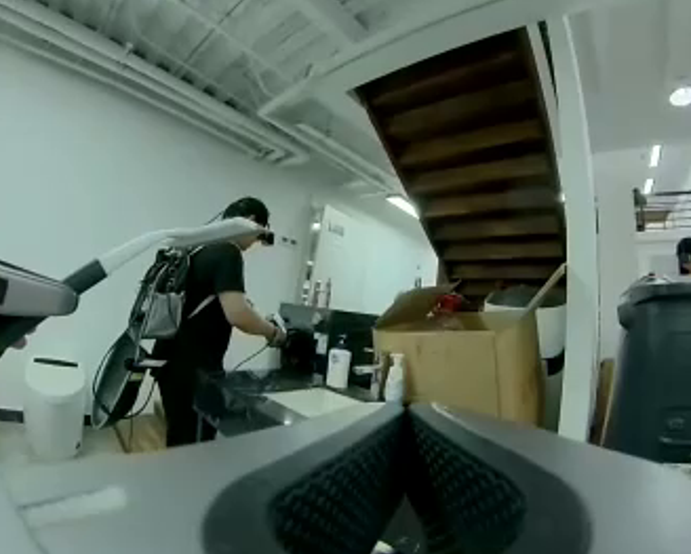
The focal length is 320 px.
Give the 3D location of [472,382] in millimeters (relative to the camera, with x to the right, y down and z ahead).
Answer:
(383, 333, 912)

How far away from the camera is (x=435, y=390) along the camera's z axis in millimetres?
1013

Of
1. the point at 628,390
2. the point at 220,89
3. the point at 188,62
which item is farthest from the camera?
the point at 220,89

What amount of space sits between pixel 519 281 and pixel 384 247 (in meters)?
2.029

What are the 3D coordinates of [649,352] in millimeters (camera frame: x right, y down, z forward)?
(1003, 284, 767)

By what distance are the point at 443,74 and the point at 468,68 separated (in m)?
0.177

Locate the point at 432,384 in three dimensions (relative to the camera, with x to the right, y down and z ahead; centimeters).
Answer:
(28.3, 36.6, 101.9)

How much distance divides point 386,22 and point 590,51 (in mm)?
3075

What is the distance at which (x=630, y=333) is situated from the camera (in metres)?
0.870

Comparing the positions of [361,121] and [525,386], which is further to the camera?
[361,121]

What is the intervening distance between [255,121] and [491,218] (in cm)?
223.9

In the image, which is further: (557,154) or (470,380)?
(557,154)

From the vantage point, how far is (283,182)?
10.798 feet

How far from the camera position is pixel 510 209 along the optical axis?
2204 millimetres

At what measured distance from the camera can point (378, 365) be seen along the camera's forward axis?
3.757ft

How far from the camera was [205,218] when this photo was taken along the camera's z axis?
280.5 cm

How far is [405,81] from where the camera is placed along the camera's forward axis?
192.5 centimetres

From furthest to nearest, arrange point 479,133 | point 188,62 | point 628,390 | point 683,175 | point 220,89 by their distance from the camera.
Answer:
point 683,175
point 220,89
point 188,62
point 479,133
point 628,390

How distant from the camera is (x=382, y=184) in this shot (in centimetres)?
346.7

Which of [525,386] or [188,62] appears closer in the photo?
[525,386]

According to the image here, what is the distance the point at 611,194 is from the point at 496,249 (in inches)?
43.46

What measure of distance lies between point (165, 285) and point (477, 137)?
2.045 m

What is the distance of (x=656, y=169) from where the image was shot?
155.03 inches
